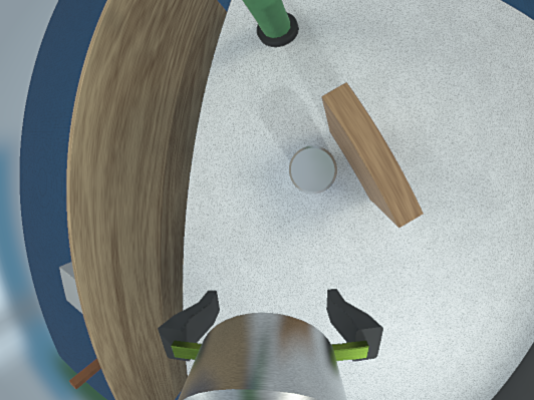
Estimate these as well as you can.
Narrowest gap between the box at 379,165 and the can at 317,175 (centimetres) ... 2
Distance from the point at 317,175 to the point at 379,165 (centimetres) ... 15
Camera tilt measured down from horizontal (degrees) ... 72
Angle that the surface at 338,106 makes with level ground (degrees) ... 0
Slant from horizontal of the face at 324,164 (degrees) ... 0
